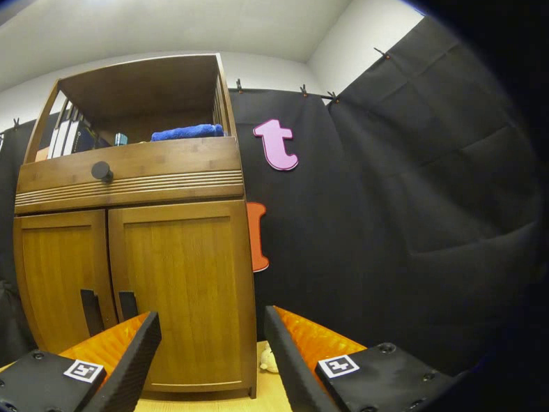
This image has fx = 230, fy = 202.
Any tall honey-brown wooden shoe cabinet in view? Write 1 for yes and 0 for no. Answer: 1
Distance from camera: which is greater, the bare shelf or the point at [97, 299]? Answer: I can't see the bare shelf here.
